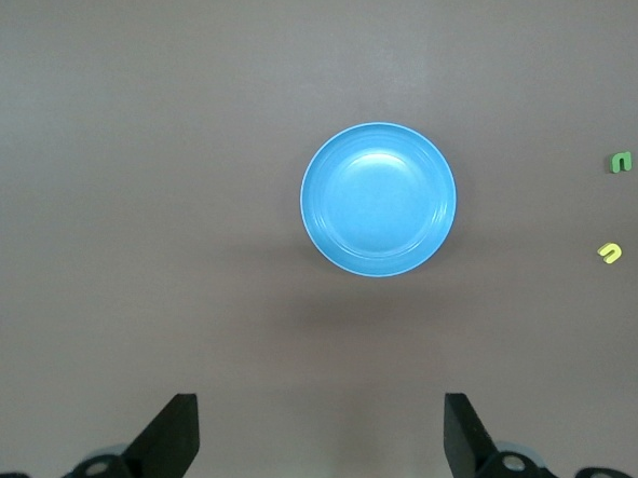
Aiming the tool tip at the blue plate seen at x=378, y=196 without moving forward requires forty-eight millimetres to the right and ninety millimetres up.
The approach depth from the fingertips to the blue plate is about three hundred ninety-five millimetres.
